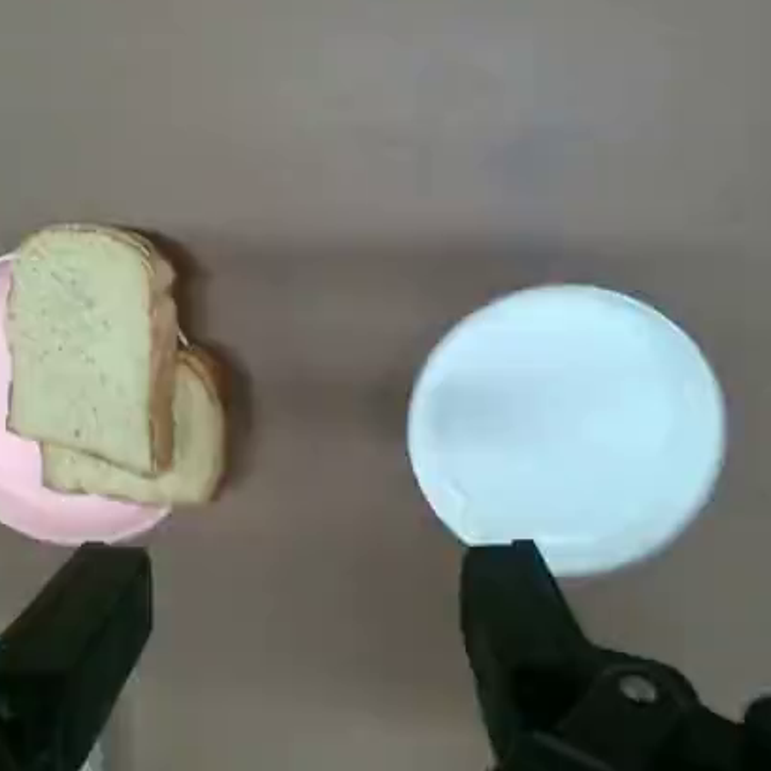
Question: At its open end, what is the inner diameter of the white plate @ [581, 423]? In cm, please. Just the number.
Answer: 17.4

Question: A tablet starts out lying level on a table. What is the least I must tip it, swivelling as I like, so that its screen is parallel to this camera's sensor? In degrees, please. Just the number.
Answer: 18

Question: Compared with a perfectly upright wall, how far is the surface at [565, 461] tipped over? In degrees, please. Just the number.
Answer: 89

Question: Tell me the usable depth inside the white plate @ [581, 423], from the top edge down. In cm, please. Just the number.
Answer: 1.5

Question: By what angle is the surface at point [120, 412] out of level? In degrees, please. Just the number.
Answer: 8

